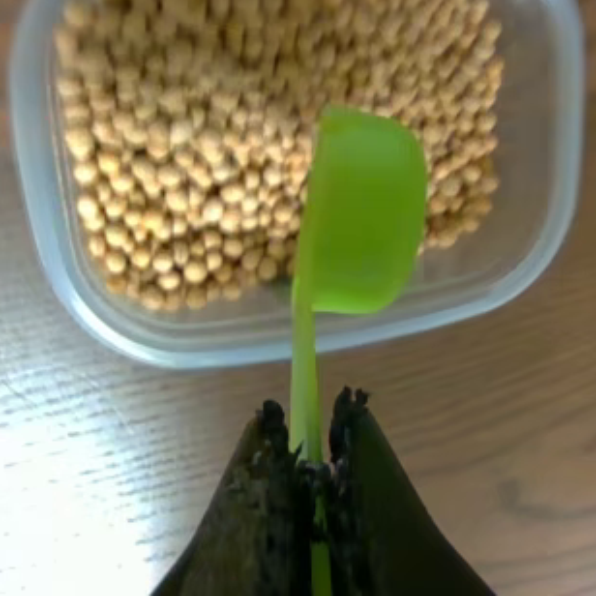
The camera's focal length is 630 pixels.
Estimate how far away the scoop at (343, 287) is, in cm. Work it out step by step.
Real span ≈ 2.0 cm
Edges: (293, 280), (395, 296)
Span in pixels = √((395 - 293)² + (296 - 280)²) = 103 px
Distance = focal length × real span / span in pixels = 630 × 2.0 / 103 = 12.2 cm
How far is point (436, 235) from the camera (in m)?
0.219
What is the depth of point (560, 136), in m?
0.194
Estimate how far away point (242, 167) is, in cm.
19.0
